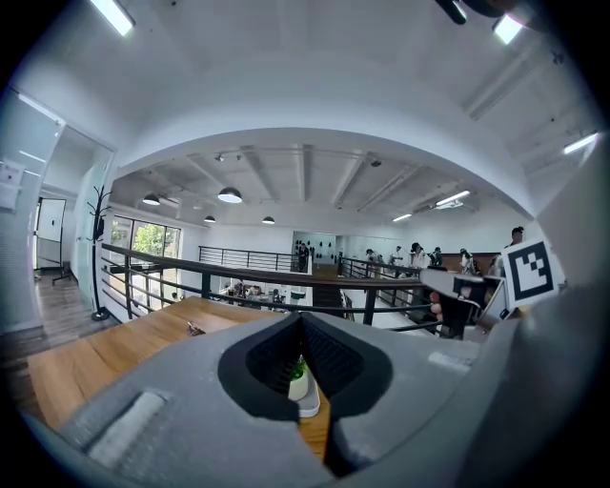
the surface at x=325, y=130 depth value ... 1.0 meters
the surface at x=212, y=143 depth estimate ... 1.2 meters
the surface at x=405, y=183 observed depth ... 4.0 meters
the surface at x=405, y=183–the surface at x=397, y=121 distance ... 3.9 meters
